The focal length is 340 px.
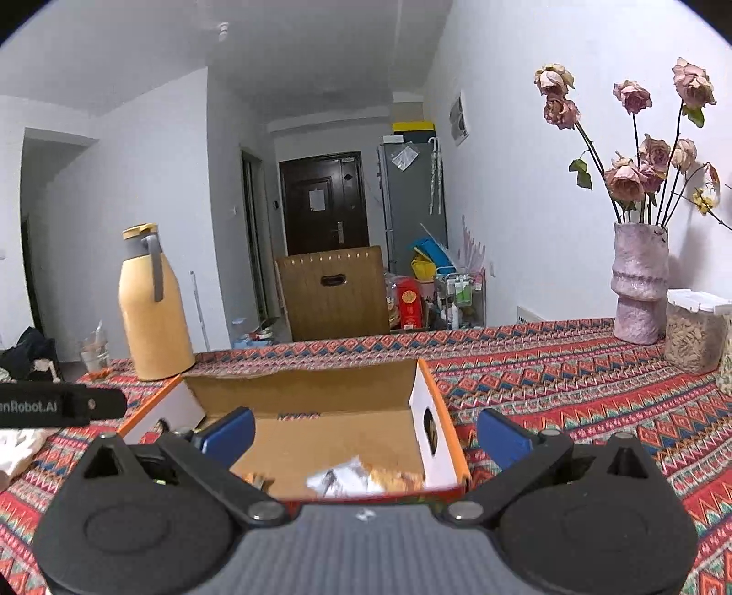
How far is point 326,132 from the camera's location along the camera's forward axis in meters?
4.305

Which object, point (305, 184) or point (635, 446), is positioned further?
point (305, 184)

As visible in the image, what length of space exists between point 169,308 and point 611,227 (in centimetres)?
112.2

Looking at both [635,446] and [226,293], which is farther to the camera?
[226,293]

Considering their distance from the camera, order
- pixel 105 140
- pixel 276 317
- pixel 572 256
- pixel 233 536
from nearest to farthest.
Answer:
1. pixel 233 536
2. pixel 572 256
3. pixel 105 140
4. pixel 276 317

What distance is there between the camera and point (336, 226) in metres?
4.773

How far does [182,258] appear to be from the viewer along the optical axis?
2.639 m

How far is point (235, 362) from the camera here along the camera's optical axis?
662 millimetres

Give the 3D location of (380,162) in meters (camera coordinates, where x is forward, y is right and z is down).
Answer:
(2.865, 0.123, -1.537)

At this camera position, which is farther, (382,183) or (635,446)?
(382,183)

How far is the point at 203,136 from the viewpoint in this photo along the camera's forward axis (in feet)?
7.666

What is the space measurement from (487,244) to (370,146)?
3.315 meters

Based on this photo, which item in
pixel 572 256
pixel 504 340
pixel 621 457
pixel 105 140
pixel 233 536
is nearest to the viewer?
pixel 233 536

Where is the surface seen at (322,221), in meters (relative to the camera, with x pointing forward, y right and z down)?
(4.753, -0.649, -1.581)

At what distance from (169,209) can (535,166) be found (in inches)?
110.79

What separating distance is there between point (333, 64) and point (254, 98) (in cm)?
114.2

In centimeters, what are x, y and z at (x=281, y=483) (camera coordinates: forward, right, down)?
(31.4, -8.7, 15.5)

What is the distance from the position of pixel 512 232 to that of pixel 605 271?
2.481 feet

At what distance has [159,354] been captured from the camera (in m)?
0.589

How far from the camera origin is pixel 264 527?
0.052 m

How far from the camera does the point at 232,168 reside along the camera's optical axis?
2.964 meters

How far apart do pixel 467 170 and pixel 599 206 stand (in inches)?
58.18

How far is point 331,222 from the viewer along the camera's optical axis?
476.3cm
